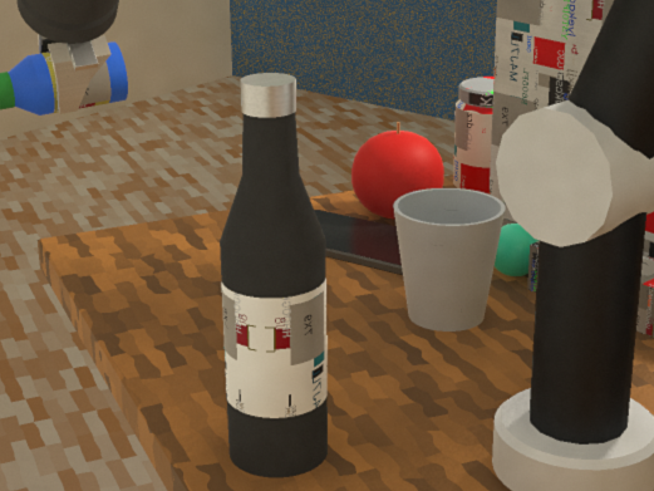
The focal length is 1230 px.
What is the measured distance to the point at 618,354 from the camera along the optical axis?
67.0cm

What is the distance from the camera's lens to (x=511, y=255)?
0.970 metres

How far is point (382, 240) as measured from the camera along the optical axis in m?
1.049

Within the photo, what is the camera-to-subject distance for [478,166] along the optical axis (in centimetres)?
115.5

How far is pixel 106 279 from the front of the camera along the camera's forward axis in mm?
997

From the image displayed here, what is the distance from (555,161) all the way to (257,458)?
0.812ft

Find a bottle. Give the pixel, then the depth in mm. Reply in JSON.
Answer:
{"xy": [274, 295], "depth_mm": 677}

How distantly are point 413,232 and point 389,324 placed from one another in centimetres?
8.0

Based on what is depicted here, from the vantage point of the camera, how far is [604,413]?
26.76 inches

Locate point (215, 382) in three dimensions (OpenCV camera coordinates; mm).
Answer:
(-76, 93, 831)

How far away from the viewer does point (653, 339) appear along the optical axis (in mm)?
886

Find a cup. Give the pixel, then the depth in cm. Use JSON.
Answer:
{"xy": [447, 255], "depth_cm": 87.0}

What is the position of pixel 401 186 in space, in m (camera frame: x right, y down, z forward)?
(0.065, -0.052, 1.076)

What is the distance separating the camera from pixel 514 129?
638 millimetres
